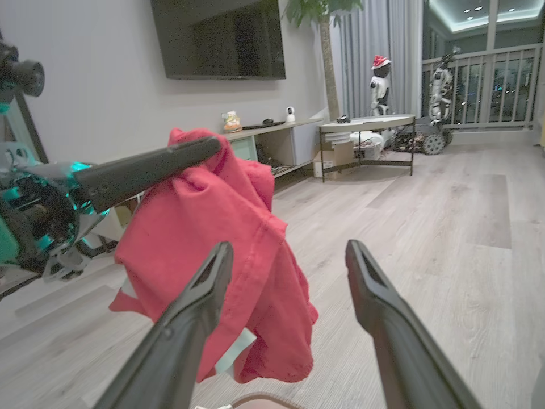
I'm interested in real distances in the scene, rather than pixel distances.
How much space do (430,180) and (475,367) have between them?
65.77 inches

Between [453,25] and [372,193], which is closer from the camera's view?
[372,193]

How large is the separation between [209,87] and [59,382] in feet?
6.102

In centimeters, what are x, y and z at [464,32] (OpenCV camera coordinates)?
(219.7, -197.4, 309.1)

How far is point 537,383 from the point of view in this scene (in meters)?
0.423

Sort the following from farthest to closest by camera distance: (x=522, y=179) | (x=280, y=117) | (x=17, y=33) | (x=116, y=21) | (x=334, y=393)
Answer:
(x=280, y=117) → (x=522, y=179) → (x=116, y=21) → (x=17, y=33) → (x=334, y=393)

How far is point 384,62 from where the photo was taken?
3179mm

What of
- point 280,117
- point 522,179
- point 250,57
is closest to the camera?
point 522,179

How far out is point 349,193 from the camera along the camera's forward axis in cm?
204.4

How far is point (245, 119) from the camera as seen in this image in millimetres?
2381

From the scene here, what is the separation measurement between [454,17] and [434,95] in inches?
43.21

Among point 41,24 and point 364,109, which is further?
point 364,109

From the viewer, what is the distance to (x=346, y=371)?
693 millimetres

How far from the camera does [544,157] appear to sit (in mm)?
2219

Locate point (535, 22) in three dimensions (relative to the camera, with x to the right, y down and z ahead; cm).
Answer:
(269.0, -186.8, 267.5)

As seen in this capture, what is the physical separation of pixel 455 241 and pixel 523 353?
0.611 meters

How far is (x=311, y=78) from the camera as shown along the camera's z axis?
3.015 m

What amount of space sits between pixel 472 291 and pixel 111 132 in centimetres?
186.0

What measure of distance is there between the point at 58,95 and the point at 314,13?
2233 mm

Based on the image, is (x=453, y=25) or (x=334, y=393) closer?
(x=334, y=393)

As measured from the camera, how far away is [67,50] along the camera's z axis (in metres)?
1.439

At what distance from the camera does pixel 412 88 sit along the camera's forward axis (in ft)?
11.017

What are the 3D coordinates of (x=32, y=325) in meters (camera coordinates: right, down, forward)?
(-0.915, 0.462, 1.105)
